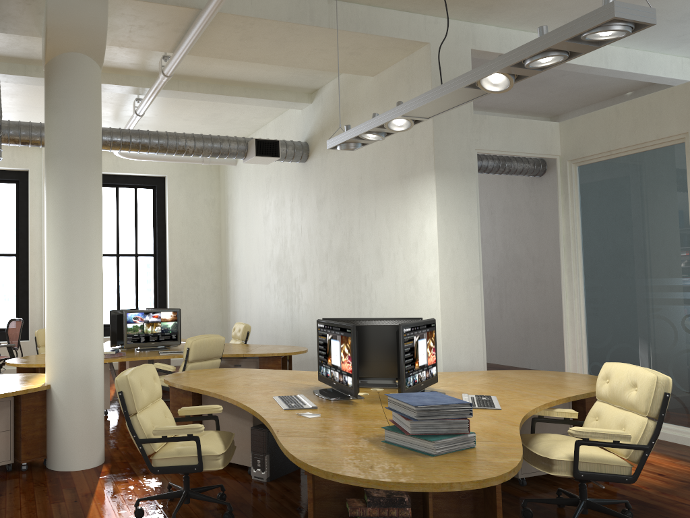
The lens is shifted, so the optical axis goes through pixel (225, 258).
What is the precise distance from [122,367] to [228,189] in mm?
4430

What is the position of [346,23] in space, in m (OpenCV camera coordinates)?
(1.22, -2.38, 6.05)

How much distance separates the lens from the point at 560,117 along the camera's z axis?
10.3 metres

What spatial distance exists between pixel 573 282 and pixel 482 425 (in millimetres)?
4217

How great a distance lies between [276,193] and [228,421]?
562 centimetres

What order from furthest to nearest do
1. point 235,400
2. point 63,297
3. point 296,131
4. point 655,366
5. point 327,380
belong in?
1. point 296,131
2. point 655,366
3. point 63,297
4. point 327,380
5. point 235,400

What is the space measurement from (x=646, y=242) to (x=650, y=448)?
337cm

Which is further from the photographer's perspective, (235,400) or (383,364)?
(383,364)

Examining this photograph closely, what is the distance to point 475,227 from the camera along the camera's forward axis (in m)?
6.45

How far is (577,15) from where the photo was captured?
21.3 ft

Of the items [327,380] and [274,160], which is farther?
[274,160]

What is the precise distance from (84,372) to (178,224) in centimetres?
745

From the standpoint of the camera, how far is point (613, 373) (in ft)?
12.9

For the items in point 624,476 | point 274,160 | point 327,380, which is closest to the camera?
point 624,476

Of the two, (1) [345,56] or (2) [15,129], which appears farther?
(2) [15,129]

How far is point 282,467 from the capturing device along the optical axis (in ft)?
16.2

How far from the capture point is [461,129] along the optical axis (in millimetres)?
6464

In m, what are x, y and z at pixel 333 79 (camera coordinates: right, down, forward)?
(1.50, -2.49, 8.32)

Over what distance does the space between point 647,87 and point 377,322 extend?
710cm

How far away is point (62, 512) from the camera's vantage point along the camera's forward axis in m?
4.22

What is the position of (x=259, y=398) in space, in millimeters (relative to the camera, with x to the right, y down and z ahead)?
(253, 1033, 4436)

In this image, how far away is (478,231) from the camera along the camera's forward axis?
6.48 meters

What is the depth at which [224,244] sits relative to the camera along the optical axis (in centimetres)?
1258
